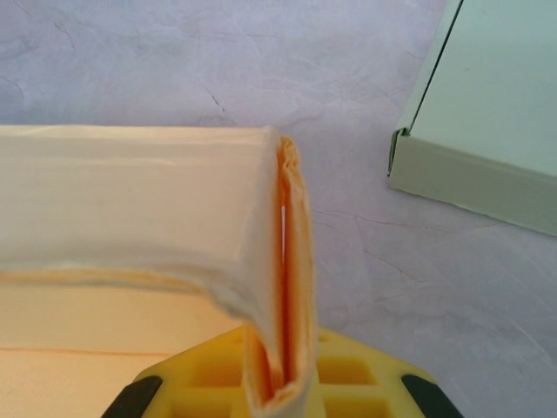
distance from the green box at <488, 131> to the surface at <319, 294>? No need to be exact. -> 0.09m
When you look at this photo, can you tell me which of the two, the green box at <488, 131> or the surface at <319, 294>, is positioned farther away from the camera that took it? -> The surface at <319, 294>
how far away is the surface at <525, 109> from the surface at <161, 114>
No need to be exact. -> 0.19m
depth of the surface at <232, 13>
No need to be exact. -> 0.25m
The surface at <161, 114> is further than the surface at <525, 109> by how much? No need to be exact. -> 0.10m
